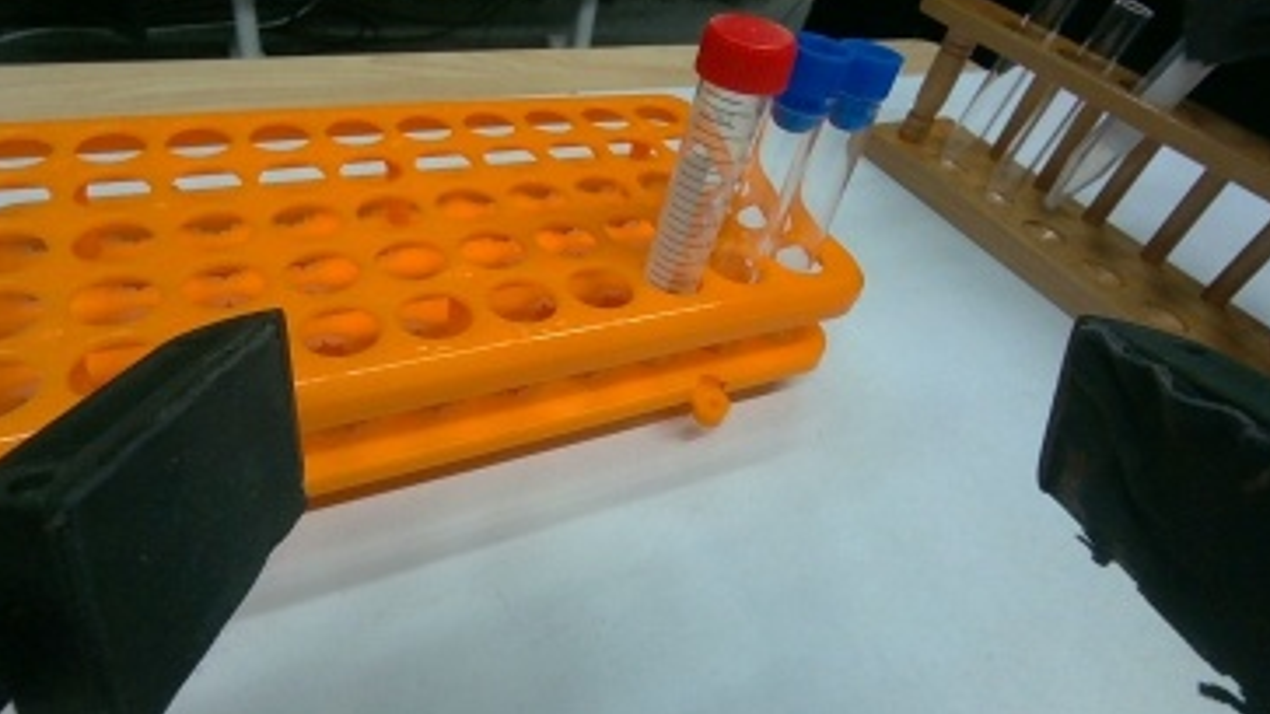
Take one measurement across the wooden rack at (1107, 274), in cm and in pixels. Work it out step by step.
Physical size ≈ 8.7 cm
Opposite edges: (1075, 314), (1176, 111)
Size in pixels = sqrt((1176 - 1075)^2 + (314 - 111)^2) = 227 px
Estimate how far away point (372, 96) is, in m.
0.399
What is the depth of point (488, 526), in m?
0.199
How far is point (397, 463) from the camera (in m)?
0.189
